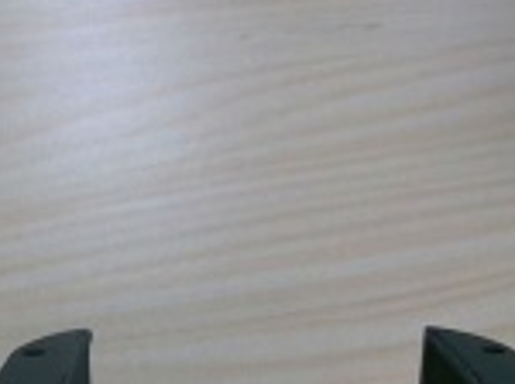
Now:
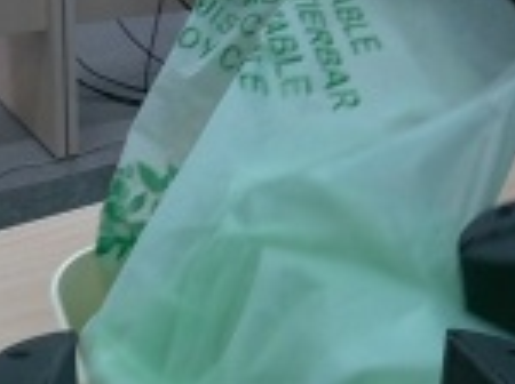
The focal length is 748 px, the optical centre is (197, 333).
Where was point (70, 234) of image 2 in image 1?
out of view
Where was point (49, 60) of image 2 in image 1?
out of view
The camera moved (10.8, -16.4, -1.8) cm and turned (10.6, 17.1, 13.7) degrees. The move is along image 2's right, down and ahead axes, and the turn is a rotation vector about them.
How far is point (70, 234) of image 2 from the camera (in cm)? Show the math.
In image 1: out of view, so can't triangulate
Estimated depth ≈ 50.3 cm
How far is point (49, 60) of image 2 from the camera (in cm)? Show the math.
In image 1: out of view, so can't triangulate
Estimated depth ≈ 172.3 cm
